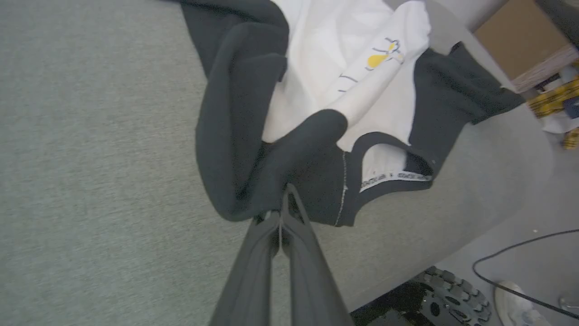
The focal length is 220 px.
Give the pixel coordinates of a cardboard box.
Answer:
(519, 36)

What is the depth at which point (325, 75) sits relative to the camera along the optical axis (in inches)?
9.95

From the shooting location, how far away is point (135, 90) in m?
0.19

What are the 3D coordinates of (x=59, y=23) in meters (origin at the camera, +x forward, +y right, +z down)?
(0.201, -0.219, -0.130)

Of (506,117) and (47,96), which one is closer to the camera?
(47,96)

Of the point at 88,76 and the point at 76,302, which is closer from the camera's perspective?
the point at 76,302

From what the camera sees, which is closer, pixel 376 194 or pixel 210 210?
pixel 210 210

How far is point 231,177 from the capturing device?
0.16m

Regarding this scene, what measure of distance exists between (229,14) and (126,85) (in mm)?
136

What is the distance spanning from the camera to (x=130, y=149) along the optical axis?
171mm

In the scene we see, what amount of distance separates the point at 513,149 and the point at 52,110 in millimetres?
554

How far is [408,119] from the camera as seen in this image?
10.73 inches

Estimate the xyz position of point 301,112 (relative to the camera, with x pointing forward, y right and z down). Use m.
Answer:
(0.217, 0.014, -0.044)

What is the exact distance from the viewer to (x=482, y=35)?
0.85m

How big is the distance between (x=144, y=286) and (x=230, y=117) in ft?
0.46

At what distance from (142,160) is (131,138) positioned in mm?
20

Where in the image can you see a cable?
[511, 247]

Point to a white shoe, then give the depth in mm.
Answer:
(513, 299), 638 mm

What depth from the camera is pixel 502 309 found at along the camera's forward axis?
633mm

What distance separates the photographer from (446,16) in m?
0.45
